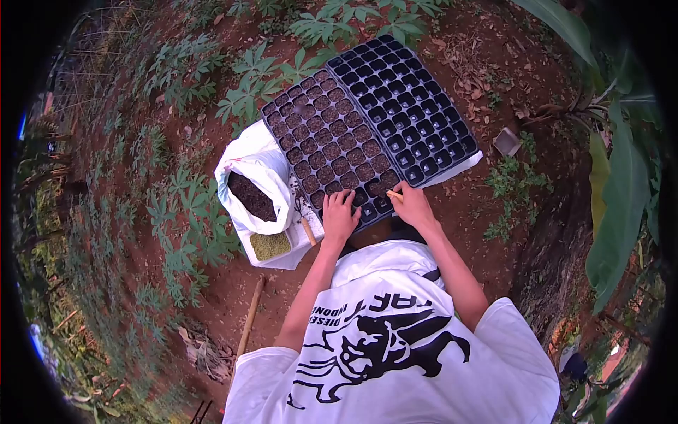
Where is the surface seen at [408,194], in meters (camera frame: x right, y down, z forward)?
(0.146, -0.053, 0.471)

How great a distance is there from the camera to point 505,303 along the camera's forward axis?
0.26 meters

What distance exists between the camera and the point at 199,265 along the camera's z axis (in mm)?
1434

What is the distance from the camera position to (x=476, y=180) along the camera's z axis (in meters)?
1.23

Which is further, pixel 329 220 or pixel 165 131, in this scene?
pixel 165 131

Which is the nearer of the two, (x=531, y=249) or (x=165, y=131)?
(x=531, y=249)

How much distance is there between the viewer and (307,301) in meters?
0.43

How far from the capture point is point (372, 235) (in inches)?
54.26

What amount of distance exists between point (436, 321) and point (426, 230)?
0.21 m

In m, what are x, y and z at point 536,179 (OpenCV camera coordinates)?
(0.862, -0.168, 0.671)

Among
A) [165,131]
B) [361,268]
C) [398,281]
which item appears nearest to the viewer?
[398,281]

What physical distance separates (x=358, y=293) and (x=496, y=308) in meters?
0.24

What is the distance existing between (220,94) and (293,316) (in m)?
1.81

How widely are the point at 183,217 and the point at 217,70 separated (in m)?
1.35

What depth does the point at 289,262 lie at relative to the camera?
81.7 centimetres

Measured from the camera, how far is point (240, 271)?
158.8 centimetres

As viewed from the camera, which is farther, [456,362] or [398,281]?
[398,281]

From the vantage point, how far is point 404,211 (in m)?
0.47

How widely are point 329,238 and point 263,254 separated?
31.1cm

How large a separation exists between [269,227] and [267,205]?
6.9 cm

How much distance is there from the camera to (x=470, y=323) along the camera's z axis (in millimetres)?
351

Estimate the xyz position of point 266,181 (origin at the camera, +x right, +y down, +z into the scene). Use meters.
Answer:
(-0.210, -0.098, 0.559)

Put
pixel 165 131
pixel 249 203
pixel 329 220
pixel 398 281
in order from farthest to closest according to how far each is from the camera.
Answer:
pixel 165 131, pixel 249 203, pixel 329 220, pixel 398 281
